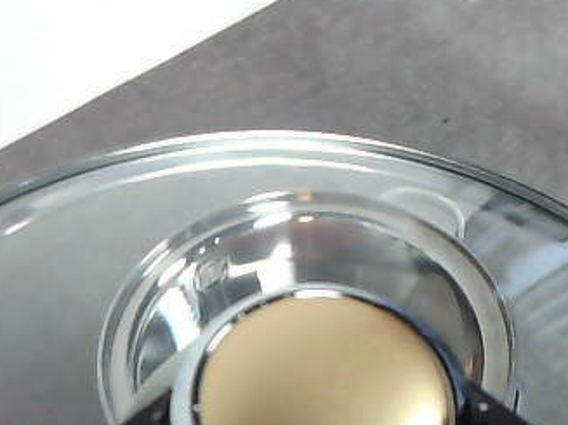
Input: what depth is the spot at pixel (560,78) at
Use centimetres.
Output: 80.6 centimetres
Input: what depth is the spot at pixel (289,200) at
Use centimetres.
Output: 20.0 centimetres
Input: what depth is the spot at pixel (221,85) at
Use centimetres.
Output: 84.2 centimetres
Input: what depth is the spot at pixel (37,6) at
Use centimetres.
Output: 74.6 centimetres
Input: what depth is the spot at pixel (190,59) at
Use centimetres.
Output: 88.0 centimetres
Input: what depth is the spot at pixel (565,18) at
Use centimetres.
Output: 87.8 centimetres
